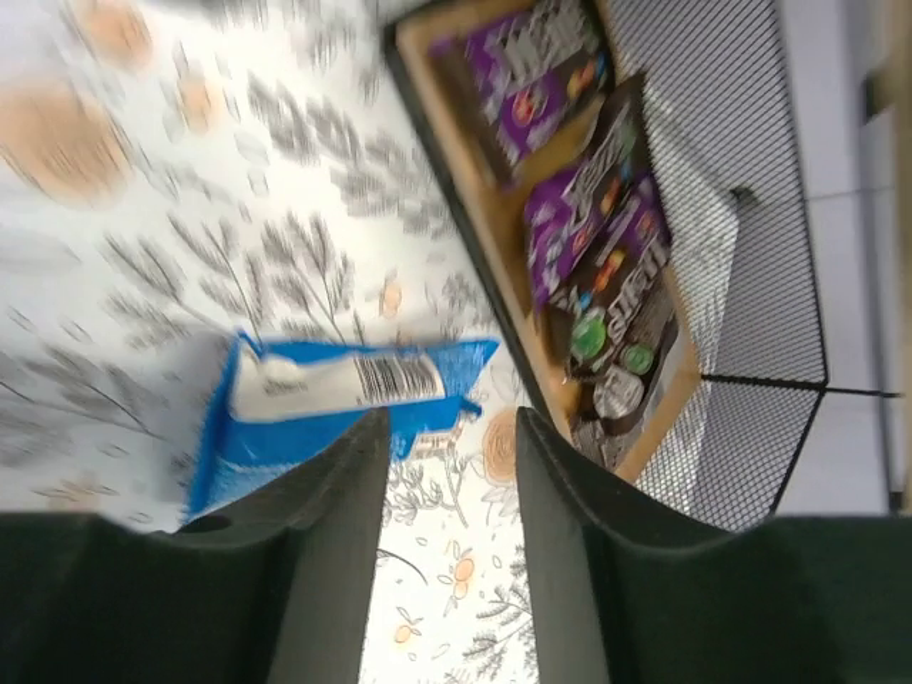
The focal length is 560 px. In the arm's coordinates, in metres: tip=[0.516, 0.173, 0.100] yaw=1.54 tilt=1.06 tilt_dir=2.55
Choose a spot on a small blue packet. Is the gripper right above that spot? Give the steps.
Small blue packet: pixel (287, 398)
Where the gripper would land: (334, 398)
Error right in the picture ~ -0.015 m
Error up in the picture ~ 0.001 m
Picture right, in the arm's axes = (cos(yaw), sin(yaw)) = (cos(1.54), sin(1.54)) = (0.031, 1.000)
Picture up, in the arm's axes = (-sin(yaw), cos(yaw)) = (-1.000, 0.031)
Move = error right * picture right + error up * picture up = -0.015 * (0.031, 1.000) + 0.001 * (-1.000, 0.031) = (-0.001, -0.015) m
New position = tip + move = (0.516, 0.173) + (-0.001, -0.015) = (0.515, 0.158) m
Distance to move = sqrt((-0.001)**2 + (-0.015)**2) = 0.015 m
Lined up (within 0.02 m)? 0.015 < 0.02, so yes
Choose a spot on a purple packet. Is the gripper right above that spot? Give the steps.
Purple packet: pixel (530, 70)
Where the gripper would land: (334, 398)
Error right in the picture ~ 0.093 m
Error up in the picture ~ 0.137 m
Picture right, in the arm's axes = (cos(yaw), sin(yaw)) = (cos(1.54), sin(1.54)) = (0.031, 1.000)
Picture up, in the arm's axes = (-sin(yaw), cos(yaw)) = (-1.000, 0.031)
Move = error right * picture right + error up * picture up = 0.093 * (0.031, 1.000) + 0.137 * (-1.000, 0.031) = (-0.134, 0.097) m
New position = tip + move = (0.516, 0.173) + (-0.134, 0.097) = (0.382, 0.270) m
Distance to move = sqrt((-0.134)**2 + 0.097**2) = 0.165 m
Lined up (within 0.02 m)? 0.165 >= 0.02, so no
